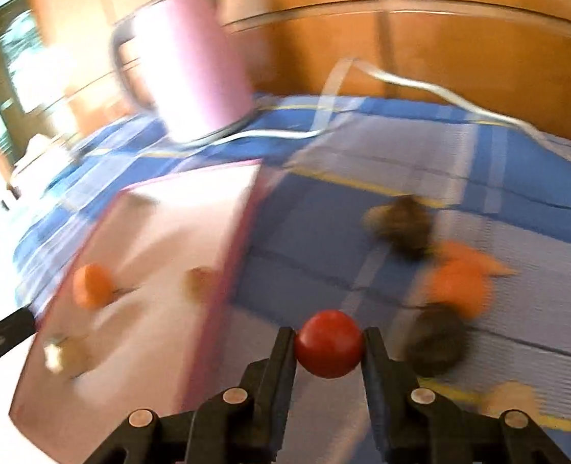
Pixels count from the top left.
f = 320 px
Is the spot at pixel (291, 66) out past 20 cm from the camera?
Yes
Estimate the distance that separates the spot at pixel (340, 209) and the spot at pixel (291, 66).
35.9 cm
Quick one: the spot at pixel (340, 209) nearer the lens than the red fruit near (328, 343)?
No
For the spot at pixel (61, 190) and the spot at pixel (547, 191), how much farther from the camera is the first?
37.2 cm
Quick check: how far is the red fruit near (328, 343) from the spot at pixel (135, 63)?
96.1 cm
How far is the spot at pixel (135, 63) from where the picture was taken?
74.9 cm
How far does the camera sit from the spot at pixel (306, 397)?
16.3 cm
